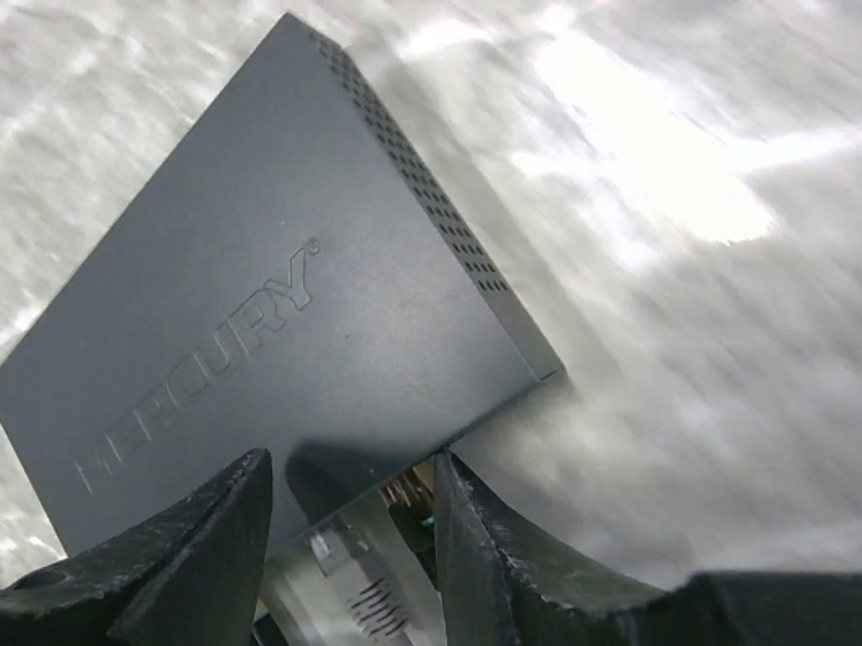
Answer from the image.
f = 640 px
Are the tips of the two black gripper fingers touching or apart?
Apart

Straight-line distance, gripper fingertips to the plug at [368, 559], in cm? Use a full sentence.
The straight-line distance between the gripper tips and the plug at [368, 559] is 4.0 cm.

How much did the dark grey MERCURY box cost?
I can't tell its price from the photo.

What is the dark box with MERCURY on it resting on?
A shiny, mottled grey surface

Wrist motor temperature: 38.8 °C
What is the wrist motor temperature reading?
38.8 °C

